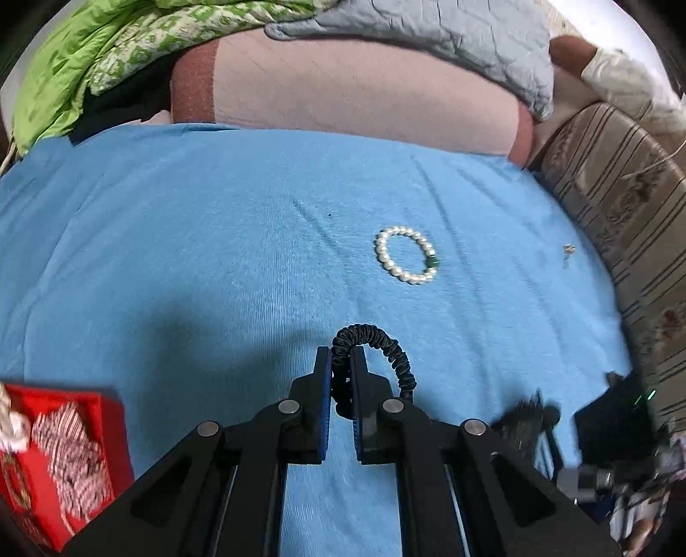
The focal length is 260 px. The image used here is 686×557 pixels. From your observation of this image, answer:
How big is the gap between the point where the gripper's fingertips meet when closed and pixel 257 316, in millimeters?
93

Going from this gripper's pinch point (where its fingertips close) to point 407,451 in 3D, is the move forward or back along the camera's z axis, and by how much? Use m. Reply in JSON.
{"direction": "back", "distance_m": 0.071}

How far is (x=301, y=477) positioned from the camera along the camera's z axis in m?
0.140

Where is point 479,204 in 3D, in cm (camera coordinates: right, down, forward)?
(21.1, -12.3, 34.6)

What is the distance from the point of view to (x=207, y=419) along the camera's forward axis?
0.147 meters

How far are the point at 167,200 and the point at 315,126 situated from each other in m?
0.281

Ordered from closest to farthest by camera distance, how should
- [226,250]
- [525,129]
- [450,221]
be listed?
[226,250], [450,221], [525,129]

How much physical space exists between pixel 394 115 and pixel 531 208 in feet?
1.012

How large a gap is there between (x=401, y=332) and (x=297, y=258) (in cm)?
11.1

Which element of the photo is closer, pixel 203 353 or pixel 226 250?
pixel 203 353

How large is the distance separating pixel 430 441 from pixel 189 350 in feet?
0.576

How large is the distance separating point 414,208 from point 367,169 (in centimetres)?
8.6

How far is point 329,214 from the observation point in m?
0.268

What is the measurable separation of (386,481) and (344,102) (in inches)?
19.61

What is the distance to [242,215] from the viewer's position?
0.809ft

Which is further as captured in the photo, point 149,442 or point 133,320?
point 133,320

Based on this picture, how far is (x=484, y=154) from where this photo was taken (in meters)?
0.468

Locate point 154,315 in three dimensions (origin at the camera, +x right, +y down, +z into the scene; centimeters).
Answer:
(-15.2, 2.4, 17.5)

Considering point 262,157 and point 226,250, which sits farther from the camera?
point 262,157

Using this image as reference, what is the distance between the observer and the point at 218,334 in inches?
7.14

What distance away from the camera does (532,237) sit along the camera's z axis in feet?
1.106

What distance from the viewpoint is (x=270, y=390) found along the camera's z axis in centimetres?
16.9

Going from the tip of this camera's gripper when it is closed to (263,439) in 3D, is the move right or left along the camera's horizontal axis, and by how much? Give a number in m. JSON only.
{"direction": "left", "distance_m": 0.022}

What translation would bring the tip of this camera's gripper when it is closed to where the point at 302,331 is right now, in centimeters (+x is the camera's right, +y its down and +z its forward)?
(-2.9, 0.0, 6.7)

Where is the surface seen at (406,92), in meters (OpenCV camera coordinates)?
(0.115, -0.339, 0.360)

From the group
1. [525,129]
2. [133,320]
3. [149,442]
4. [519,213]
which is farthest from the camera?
[525,129]

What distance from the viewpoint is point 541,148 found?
0.460 meters
